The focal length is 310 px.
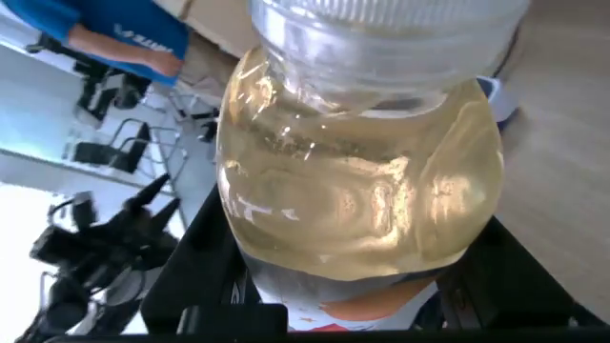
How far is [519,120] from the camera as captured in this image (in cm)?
39.4

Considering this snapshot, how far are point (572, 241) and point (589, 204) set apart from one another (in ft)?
0.139

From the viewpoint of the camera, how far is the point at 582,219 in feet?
1.051

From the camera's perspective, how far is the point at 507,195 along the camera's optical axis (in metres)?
0.378

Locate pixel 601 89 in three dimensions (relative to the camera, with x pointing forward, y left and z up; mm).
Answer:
(344, -332, 90)

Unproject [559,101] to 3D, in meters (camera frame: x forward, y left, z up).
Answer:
(0.370, -0.306, 0.082)

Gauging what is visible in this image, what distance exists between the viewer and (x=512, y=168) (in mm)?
384

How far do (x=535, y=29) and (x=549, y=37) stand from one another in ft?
0.084

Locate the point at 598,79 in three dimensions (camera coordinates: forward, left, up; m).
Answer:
(0.350, -0.333, 0.102)

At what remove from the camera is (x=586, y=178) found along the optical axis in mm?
328

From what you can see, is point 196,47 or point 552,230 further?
point 196,47

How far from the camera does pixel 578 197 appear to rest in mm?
329

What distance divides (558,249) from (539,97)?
0.611ft

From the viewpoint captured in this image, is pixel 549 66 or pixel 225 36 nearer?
pixel 549 66

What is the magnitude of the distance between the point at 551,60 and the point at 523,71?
1.19 inches

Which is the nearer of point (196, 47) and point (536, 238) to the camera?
point (536, 238)

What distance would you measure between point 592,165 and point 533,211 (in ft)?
0.242

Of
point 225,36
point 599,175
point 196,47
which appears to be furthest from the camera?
point 196,47

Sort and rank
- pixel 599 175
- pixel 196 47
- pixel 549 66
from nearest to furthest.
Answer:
pixel 599 175
pixel 549 66
pixel 196 47

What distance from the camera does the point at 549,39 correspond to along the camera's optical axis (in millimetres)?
402

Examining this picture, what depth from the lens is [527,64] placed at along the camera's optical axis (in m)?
0.411

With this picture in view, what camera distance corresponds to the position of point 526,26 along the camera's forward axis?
0.429m

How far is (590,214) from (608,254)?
0.040 meters
